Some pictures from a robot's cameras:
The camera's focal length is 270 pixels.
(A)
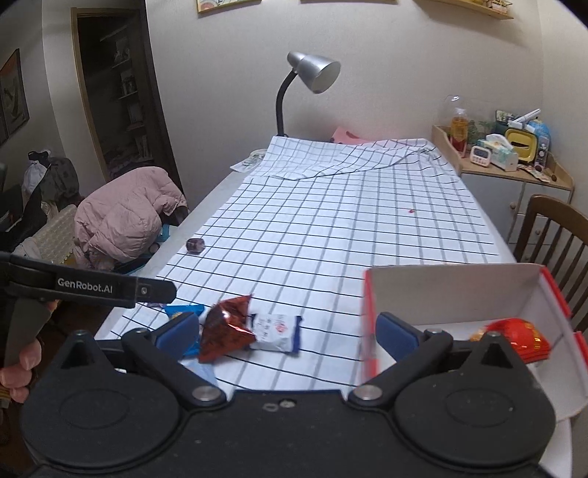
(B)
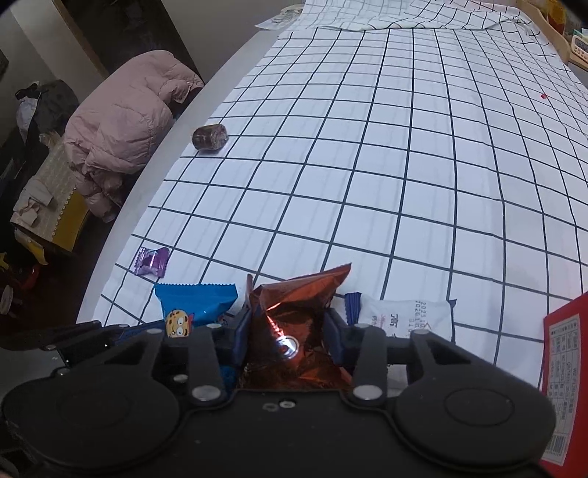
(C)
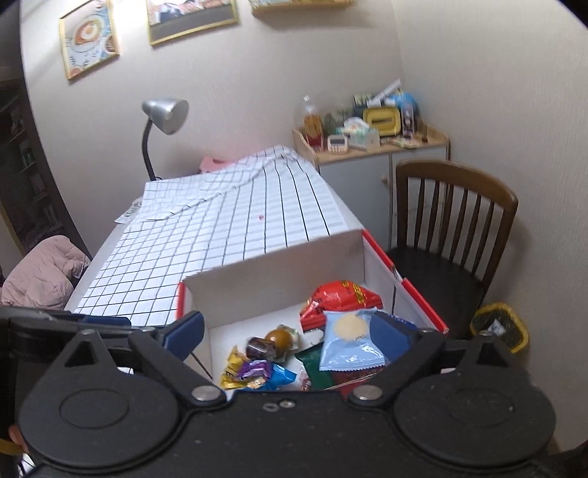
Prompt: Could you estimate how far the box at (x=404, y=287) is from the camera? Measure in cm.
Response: 29.1 centimeters

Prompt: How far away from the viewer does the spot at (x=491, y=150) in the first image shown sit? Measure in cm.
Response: 75.0 centimeters

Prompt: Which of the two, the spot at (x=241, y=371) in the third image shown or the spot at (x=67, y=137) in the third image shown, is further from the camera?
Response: the spot at (x=67, y=137) in the third image shown

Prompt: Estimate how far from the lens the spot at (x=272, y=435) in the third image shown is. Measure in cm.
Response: 4.5 centimeters

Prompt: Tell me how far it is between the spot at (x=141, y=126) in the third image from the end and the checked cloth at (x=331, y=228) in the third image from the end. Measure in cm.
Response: 308.9 centimeters

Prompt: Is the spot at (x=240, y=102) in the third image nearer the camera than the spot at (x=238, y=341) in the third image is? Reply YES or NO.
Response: NO

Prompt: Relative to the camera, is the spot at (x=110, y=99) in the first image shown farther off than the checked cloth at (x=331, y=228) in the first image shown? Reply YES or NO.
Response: YES

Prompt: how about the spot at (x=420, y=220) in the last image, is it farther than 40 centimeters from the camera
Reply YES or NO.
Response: YES

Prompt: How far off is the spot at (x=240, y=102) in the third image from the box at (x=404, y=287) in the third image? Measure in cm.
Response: 108.5 centimeters

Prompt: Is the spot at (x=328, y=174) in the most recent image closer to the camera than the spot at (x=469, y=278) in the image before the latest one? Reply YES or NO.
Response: NO

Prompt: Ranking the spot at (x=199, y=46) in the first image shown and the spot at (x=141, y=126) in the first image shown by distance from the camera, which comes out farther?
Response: the spot at (x=141, y=126) in the first image shown

